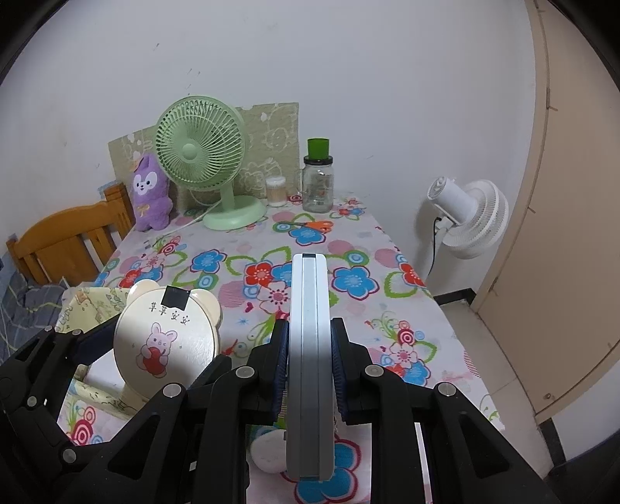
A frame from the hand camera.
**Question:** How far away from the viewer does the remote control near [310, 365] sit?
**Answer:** 3.9 in.

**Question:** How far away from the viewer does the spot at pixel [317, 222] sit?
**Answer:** 22.0 in.

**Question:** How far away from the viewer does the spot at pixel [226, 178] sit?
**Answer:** 18.1 in.

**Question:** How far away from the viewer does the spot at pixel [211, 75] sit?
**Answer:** 17.3 in.

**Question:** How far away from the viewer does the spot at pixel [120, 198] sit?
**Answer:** 21.4 in.

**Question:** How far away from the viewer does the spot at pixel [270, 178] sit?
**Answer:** 24.3 in.

